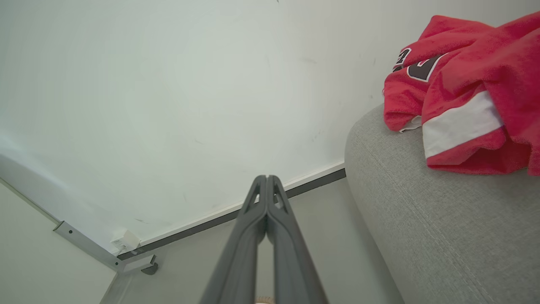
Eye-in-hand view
closer one? point 450,259 / point 220,218 point 450,259
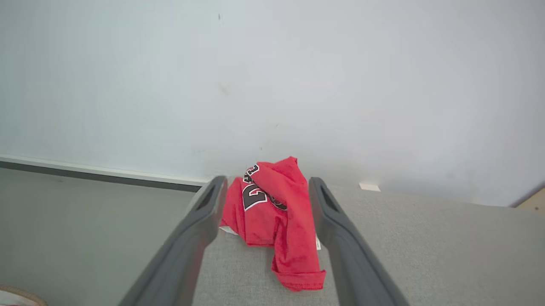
closer one? point 196,171 / point 443,74 point 443,74
